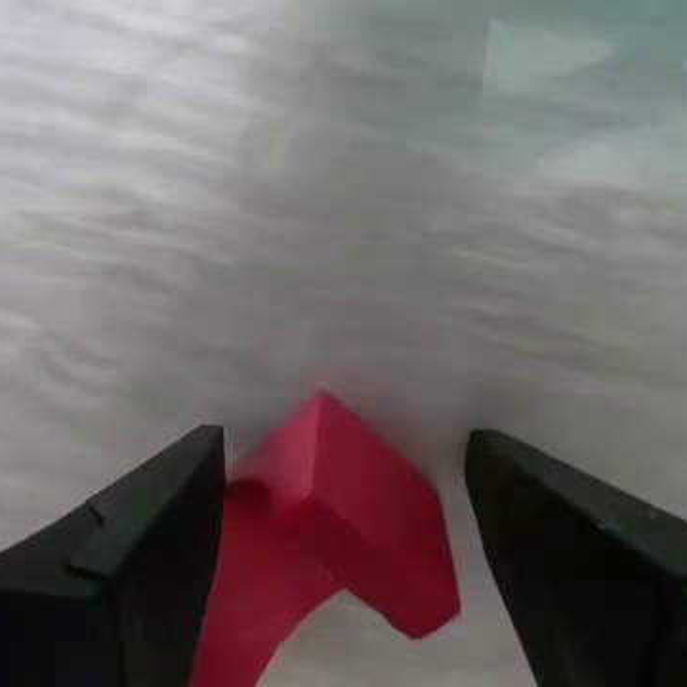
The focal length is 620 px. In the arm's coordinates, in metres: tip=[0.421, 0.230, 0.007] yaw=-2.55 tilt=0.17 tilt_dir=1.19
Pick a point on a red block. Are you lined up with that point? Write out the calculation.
Red block: at (329, 516)
Where the gripper would land: (358, 450)
Gap right in the image ≈ -0.004 m
Gap up in the image ≈ 0.003 m
Image right, in the arm's axes = (cos(yaw), sin(yaw)) = (cos(-2.55), sin(-2.55)) = (-0.830, -0.558)
Image up, in the arm's axes = (-sin(yaw), cos(yaw)) = (0.558, -0.830)
Move = gap right · image right + gap up · image up = -0.004 · (-0.830, -0.558) + 0.003 · (0.558, -0.830) = (0.005, 0.000) m
Goal = tip + move = (0.421, 0.230) + (0.005, 0.000) = (0.426, 0.230) m
Length of the move = √(0.005² + 0.000²) = 0.005 m
Lined up (within 0.02 m)? 0.005 < 0.02, so yes
